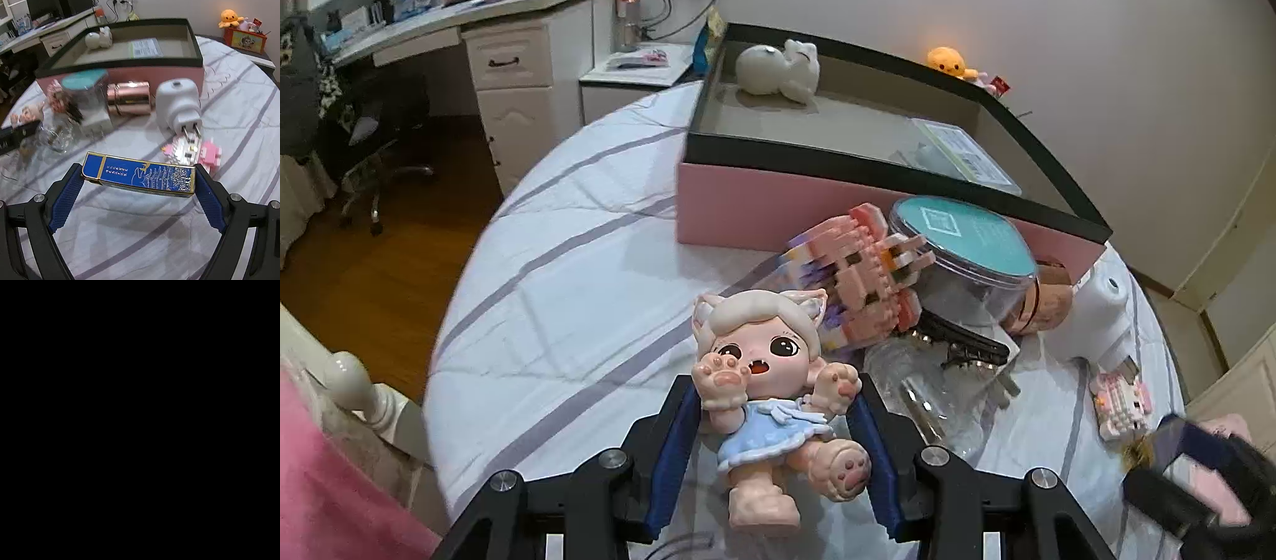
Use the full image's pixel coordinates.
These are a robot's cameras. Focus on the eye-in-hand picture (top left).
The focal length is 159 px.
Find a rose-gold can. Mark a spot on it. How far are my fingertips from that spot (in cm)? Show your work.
Where the fingertips would meet: at (137, 168), depth ≈ 12.9 cm
Rose-gold can: at (128, 98), depth ≈ 18.4 cm
Ahead = object depth − fingertip depth = 18.4 − 12.9 = 5.5 cm
Right of the fingertips ≈ -1.0 cm
Down from the fingertips ≈ -6.6 cm
Straight-line distance = √(ahead² + right² + down²) = √(5.5² + (-1.0)² + (-6.6)²) = 8.6 cm
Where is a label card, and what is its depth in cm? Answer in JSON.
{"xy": [145, 47], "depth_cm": 25.7}
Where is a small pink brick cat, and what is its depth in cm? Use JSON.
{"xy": [193, 150], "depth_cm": 13.6}
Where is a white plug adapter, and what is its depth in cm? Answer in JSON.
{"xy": [177, 102], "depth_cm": 15.0}
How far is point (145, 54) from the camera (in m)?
0.239
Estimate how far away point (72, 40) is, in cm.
32.7
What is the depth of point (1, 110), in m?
1.636
